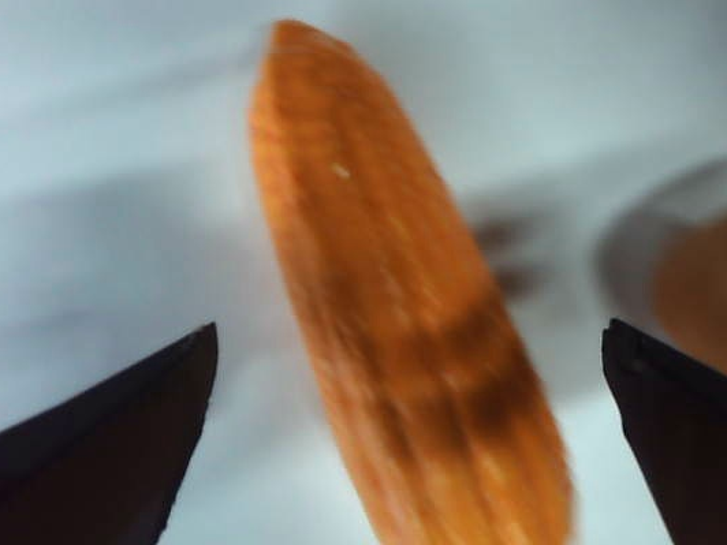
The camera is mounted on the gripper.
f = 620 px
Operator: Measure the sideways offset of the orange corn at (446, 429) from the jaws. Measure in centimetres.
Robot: Roughly 0.7 cm to the right.
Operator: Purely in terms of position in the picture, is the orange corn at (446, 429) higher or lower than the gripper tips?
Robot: The orange corn at (446, 429) is lower in the picture.
